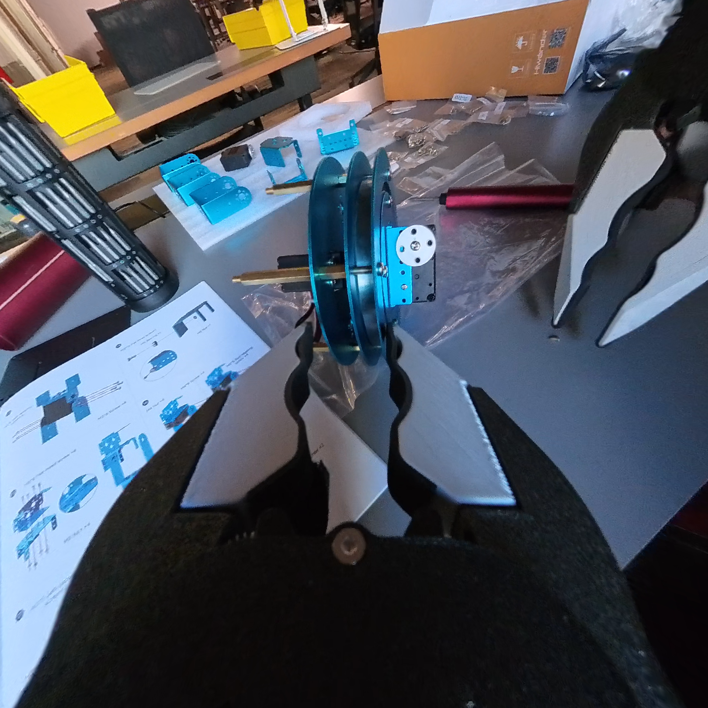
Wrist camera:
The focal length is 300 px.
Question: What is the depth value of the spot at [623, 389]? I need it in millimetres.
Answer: 169

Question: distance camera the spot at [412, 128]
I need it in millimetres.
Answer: 430

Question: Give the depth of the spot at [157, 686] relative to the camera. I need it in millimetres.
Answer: 38

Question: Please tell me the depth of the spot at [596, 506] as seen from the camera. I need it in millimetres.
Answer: 141

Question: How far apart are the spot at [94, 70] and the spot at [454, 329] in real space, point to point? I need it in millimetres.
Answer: 7520

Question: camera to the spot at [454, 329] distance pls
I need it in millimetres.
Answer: 217

